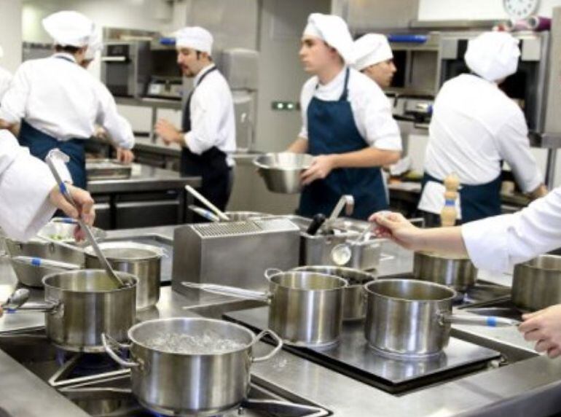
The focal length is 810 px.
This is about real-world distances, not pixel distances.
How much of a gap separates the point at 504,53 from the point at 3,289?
2.17m

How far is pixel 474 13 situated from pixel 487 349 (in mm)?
3630

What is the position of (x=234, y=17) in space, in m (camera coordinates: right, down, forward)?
(-0.33, -1.38, 5.85)

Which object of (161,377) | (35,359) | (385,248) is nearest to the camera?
(161,377)

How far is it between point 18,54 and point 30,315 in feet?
16.7

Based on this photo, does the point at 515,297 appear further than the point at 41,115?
No

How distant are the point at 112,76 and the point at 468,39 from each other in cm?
327

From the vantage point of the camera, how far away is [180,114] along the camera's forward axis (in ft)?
21.0

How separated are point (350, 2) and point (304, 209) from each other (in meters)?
2.13

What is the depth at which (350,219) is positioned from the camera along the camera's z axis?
2523 millimetres

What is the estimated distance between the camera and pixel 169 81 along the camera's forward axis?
593cm

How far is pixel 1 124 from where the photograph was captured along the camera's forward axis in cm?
336

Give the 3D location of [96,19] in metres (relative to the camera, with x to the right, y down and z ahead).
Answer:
(-1.80, -1.85, 7.91)

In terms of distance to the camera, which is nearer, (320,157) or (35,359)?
(35,359)

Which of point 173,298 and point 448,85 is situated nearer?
point 173,298

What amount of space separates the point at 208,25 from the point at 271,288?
4464 millimetres

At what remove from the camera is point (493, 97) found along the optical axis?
3.08 meters

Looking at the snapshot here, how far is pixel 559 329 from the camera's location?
4.38 feet

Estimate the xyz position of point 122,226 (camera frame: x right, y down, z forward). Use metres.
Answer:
(-0.77, 0.09, 3.94)

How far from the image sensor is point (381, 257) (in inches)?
89.2

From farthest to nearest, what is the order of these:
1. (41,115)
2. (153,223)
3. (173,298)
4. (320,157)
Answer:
(153,223) > (41,115) > (320,157) > (173,298)

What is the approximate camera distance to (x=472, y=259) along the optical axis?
1654mm

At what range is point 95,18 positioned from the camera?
7922 mm
